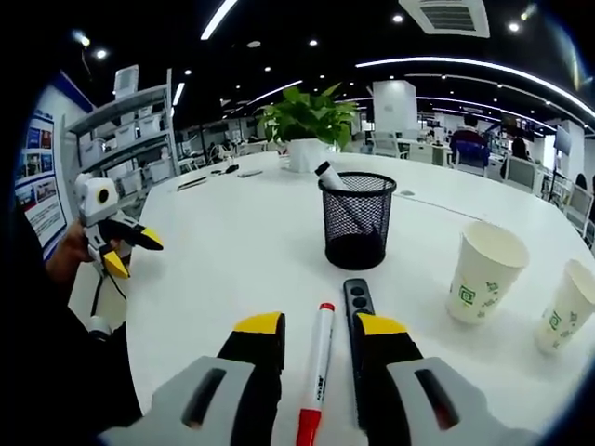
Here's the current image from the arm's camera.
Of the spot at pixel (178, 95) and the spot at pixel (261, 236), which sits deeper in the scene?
the spot at pixel (178, 95)
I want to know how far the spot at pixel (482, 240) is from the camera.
5.0 inches
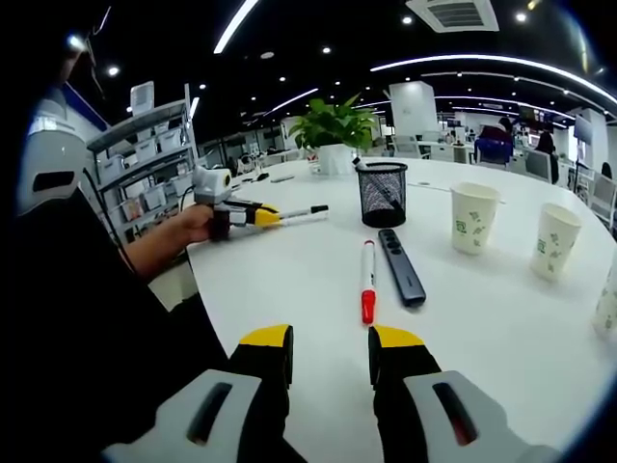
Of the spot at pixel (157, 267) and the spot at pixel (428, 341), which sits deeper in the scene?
the spot at pixel (157, 267)
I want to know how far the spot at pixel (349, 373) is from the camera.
5.0 inches
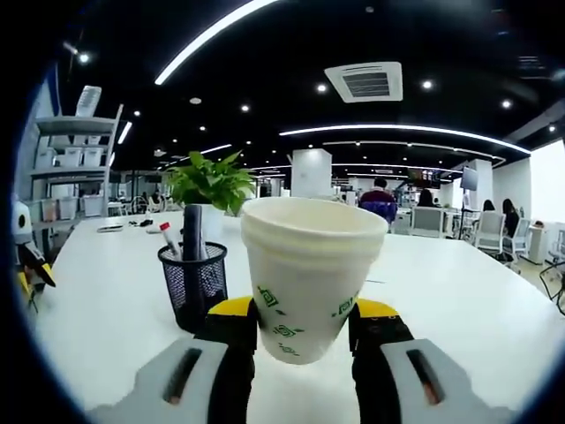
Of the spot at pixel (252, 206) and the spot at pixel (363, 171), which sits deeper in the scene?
the spot at pixel (363, 171)
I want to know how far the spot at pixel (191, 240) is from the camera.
8.2 inches
